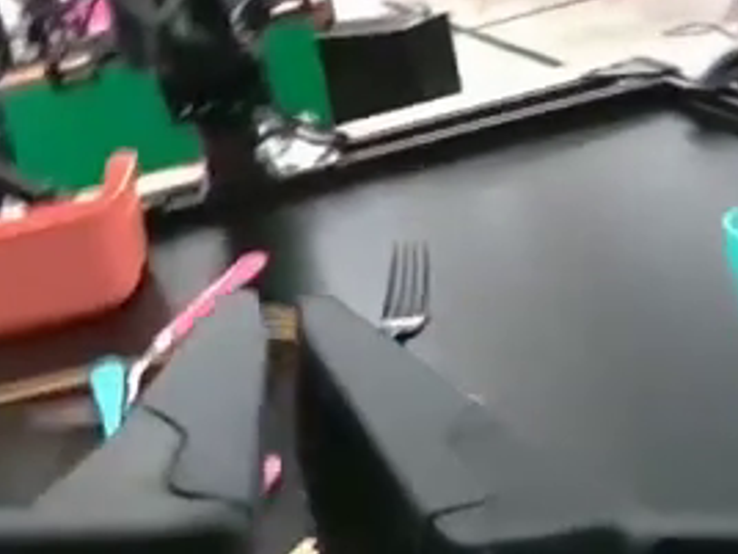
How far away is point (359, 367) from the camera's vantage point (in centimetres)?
8.7

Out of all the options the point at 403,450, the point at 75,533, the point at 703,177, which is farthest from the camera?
the point at 703,177

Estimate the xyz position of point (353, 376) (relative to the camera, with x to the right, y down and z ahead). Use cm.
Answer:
(-0.2, 0.9, 8.6)

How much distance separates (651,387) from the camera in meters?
0.435

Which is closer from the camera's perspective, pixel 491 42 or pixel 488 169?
pixel 488 169

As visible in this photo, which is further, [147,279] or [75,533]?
[147,279]

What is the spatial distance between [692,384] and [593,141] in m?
0.363

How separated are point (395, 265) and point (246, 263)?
0.113 metres

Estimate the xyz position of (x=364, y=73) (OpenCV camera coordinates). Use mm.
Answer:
(-17, -525, 2321)

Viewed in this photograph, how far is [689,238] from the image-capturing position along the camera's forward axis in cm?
56.4

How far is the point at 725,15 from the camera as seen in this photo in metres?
3.562

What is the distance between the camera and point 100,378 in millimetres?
502

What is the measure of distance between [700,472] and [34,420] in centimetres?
33.3

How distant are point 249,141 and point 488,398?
381mm

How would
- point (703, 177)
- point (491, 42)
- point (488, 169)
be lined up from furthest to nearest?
point (491, 42), point (488, 169), point (703, 177)

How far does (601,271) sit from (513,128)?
30.0cm

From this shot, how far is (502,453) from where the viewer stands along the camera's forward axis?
0.075 metres

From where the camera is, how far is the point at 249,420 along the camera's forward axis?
0.256 ft

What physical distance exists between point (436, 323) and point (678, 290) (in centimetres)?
12.4

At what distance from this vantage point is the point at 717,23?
11.420 ft

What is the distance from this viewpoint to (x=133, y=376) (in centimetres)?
51.3

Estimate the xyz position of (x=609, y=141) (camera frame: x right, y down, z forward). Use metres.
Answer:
(0.184, -0.108, 0.751)

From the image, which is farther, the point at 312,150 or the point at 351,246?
the point at 312,150
